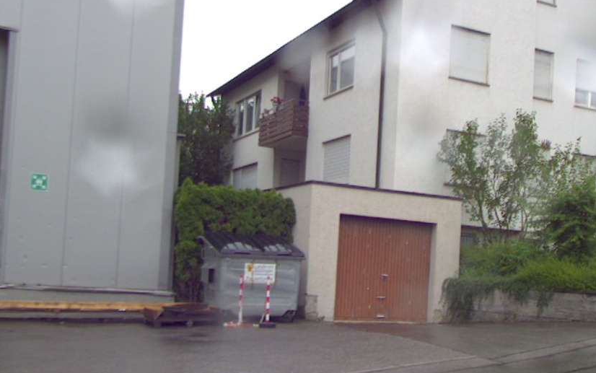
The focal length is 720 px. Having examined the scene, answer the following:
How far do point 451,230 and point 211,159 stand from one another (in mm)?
15321

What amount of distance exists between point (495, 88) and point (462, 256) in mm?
5348

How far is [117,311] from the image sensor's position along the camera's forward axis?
12903 mm

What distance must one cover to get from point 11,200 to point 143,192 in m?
2.36

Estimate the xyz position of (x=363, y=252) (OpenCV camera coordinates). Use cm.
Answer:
(139, 136, 1506)

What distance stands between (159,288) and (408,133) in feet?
26.0

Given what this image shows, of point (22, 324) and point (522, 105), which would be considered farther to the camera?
point (522, 105)

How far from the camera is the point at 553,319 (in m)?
13.7

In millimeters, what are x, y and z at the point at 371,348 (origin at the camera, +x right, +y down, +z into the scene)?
(1002, 2110, 9561)

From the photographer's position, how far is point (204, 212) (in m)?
14.1

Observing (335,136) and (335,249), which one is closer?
(335,249)

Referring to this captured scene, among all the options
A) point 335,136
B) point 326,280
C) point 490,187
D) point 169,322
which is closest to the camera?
point 169,322

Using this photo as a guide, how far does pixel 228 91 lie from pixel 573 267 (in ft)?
65.4

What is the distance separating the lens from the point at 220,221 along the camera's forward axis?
14429 millimetres

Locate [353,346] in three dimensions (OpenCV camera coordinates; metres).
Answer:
(0.78, 2.12, 9.72)

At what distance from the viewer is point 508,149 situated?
19.8m

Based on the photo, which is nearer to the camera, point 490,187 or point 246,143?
point 490,187

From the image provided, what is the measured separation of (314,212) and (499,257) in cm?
443

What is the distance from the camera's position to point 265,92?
88.7 feet

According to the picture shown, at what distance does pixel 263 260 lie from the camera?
43.3 feet

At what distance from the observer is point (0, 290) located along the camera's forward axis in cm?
1261

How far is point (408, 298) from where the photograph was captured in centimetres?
1548

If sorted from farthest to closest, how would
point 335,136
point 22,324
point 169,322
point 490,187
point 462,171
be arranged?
1. point 335,136
2. point 490,187
3. point 462,171
4. point 169,322
5. point 22,324
